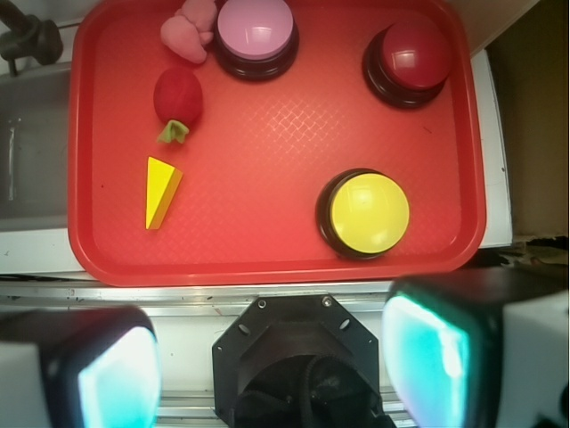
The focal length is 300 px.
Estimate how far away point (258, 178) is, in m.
0.283
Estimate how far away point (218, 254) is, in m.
0.279
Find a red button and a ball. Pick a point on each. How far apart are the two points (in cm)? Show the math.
Red button: pixel (411, 57), depth ≈ 26.1 cm
Ball: pixel (179, 95), depth ≈ 24.6 cm
Offset across the image ≈ 21.2 cm
Depth offset = 26.1 − 24.6 = 1.5 cm
Total distance = √(offset across the image² + depth offset²) = √(21.2² + 1.5²) = 21.3 cm
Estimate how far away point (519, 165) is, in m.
0.288
